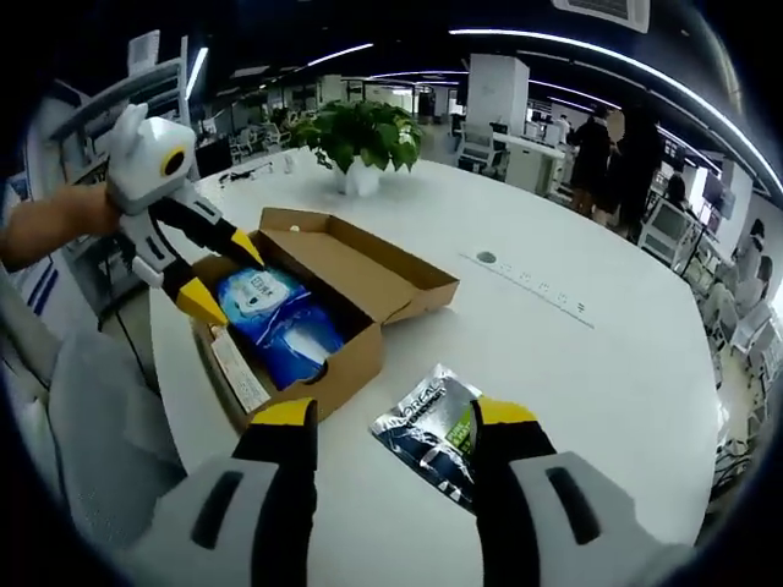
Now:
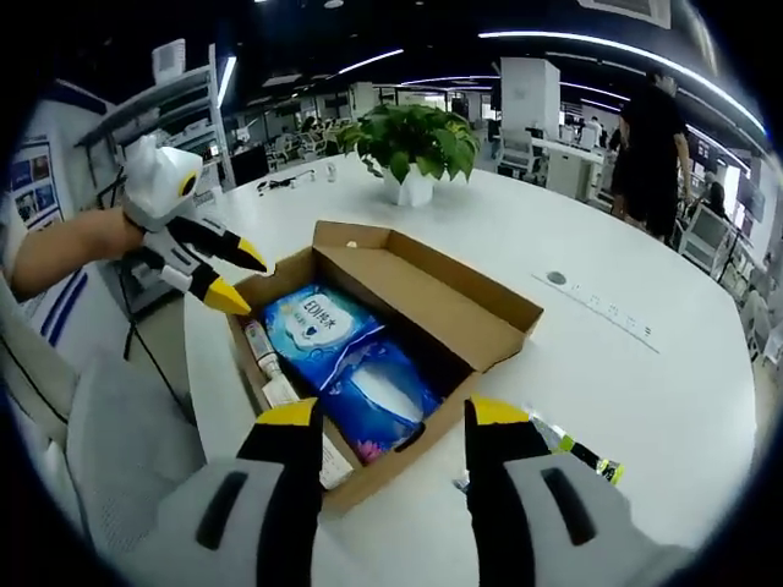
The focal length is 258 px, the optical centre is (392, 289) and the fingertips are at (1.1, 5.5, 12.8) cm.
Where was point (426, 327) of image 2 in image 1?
[344, 292]
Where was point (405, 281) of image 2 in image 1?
[336, 258]
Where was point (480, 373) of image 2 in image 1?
[378, 324]
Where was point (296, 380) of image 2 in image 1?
[239, 339]
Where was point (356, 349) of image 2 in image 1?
[289, 313]
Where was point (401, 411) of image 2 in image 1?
[316, 357]
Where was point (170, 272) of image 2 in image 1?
[141, 265]
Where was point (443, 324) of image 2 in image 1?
[359, 290]
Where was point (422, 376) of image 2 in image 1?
[337, 330]
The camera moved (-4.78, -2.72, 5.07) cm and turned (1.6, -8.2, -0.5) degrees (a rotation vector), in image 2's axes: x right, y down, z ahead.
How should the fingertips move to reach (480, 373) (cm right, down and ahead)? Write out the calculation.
Same point in image 1: (378, 324)
Lens distortion: too large to triangulate
Estimated depth: about 18.7 cm
Right of the camera: about 6.9 cm
Down from the camera: about 6.6 cm
Offset = (right, down, depth) - fingertips = (6.9, 6.6, 18.7) - (1.1, 5.5, 12.8) = (5.8, 1.1, 5.9) cm
Is that point where the fingertips would close? no
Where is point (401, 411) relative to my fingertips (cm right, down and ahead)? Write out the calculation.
Same point in image 1: (316, 357)
Lens distortion: too large to triangulate
Estimated depth: about 20.9 cm
Right of the camera: about 0.8 cm
Down from the camera: about 10.8 cm
Offset = (right, down, depth) - fingertips = (0.8, 10.8, 20.9) - (1.1, 5.5, 12.8) = (-0.3, 5.3, 8.1) cm
Is that point where the fingertips would close? no
